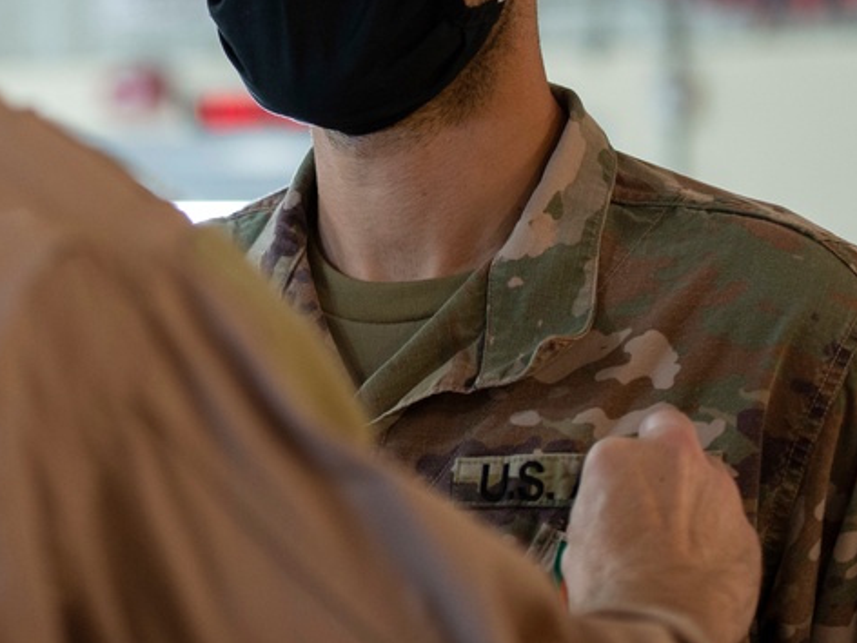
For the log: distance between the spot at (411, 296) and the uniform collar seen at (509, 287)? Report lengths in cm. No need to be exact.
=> 8 cm
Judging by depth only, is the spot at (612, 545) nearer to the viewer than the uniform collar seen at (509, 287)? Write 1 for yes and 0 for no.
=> 1
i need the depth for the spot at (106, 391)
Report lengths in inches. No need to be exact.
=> Roughly 45 in.
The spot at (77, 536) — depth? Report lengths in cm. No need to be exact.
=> It's roughly 113 cm from the lens.
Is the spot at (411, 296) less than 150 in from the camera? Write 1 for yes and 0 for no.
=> 1
